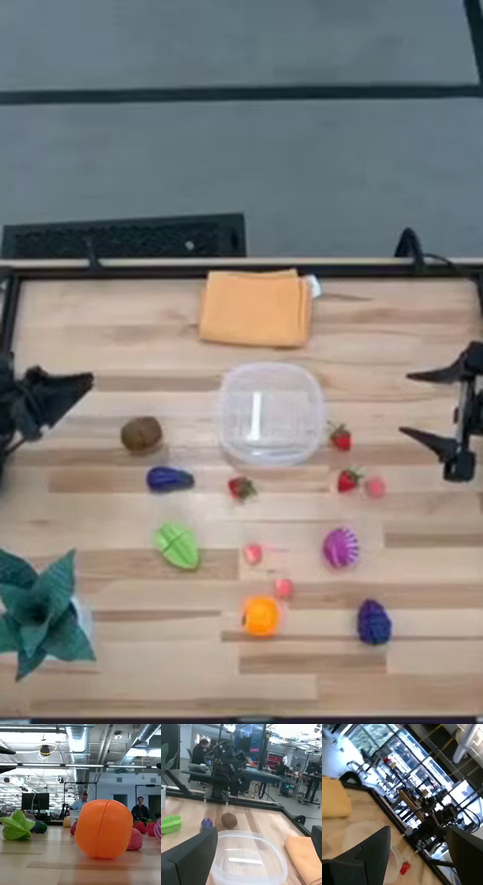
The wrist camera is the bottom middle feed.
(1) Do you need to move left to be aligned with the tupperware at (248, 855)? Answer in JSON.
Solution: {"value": true}
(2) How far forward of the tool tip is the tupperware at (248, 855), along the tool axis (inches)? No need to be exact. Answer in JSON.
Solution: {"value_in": 9}
